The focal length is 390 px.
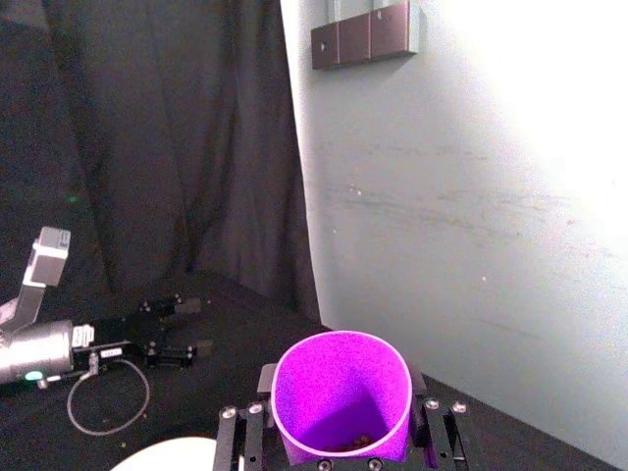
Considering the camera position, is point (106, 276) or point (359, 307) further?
point (359, 307)

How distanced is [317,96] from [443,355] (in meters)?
0.683

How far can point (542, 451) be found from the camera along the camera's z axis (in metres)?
0.407

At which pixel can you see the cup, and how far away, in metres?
(339, 388), 0.164 metres

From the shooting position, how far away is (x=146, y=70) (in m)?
0.797

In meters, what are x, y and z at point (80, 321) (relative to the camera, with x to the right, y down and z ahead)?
(-0.453, 0.166, 0.748)

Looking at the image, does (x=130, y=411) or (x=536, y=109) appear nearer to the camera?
(x=130, y=411)

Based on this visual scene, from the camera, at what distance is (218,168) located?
0.943 metres

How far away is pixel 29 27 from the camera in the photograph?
0.676 meters

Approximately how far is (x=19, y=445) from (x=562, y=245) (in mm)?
810

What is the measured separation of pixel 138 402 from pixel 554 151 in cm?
72.2

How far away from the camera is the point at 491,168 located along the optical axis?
2.264ft

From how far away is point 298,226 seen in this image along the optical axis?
37.98 inches

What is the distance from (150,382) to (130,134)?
1.688 feet

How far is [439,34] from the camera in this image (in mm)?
708

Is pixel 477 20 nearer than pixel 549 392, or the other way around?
pixel 477 20

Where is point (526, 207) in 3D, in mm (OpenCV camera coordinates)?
(368, -50, 663)

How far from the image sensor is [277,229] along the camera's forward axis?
3.321 feet
